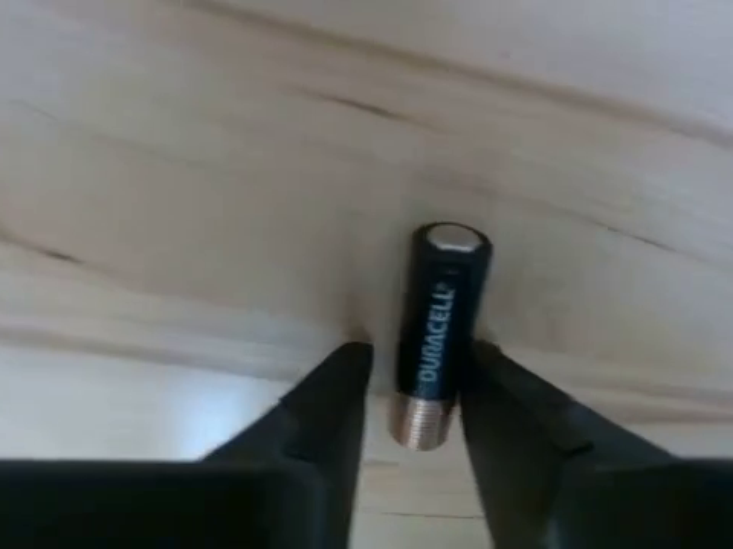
Prompt: What depth does the camera see the surface at (362, 89) at in millimetres? No need to be exact. Tell me briefly.
Response: Approximately 66 mm.

Prompt: What's the depth to the surface at (387, 61) in millimetres? No need to be exact. Tell me briefly.
Response: Depth: 65 mm.

Prompt: what's the real distance the surface at (512, 343) to the surface at (362, 89)
Measure in millimetres. No need to be exact. Tell me briefly.
Response: About 55 mm.

Prompt: Please compare the surface at (370, 28) and the surface at (512, 343) and say which is nearer to the camera. Answer in a sentence.
Response: The surface at (370, 28) is the nearer one.

Prompt: distance the surface at (370, 28) and the surface at (12, 81)
Measure in millimetres. No need to be exact. Tell me briefly.
Response: Roughly 47 mm.

Prompt: Less than 40 mm between the lens and the surface at (12, 81)? True or false?
Response: False

Prompt: Check whether the distance from the camera to the surface at (607, 423) is below 200 mm. True or false?
Response: True

